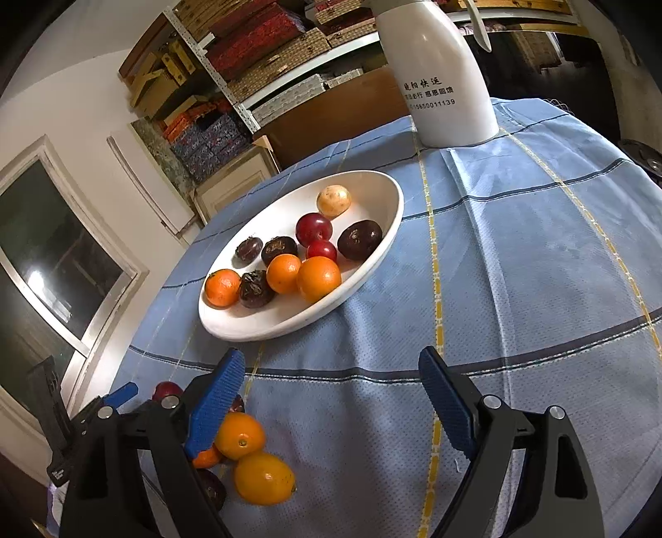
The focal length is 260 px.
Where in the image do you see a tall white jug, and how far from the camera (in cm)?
[438,74], 23.2 cm

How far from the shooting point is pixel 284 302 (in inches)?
9.36

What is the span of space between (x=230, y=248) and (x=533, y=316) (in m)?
0.36

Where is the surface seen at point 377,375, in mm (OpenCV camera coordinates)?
(28, 59, 154)

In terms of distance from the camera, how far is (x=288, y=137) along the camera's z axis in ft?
3.59

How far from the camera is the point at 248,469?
0.367 ft

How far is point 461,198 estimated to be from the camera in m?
0.23

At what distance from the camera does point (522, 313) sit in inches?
5.00

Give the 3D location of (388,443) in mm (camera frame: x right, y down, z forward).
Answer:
(31, 90, 119)

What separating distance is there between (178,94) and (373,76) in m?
1.15

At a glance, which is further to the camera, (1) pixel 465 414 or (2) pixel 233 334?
(2) pixel 233 334

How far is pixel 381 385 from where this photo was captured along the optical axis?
148 mm

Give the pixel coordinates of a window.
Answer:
(49, 257)

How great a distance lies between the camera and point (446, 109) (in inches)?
10.48

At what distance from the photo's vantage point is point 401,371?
5.85 inches

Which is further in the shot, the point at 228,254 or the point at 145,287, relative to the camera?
the point at 145,287

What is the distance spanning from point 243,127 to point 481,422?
1.51 m

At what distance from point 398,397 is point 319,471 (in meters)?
0.07

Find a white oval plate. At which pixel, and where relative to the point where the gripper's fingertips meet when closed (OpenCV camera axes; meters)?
(384, 244), offset (0.036, -0.063, 0.050)
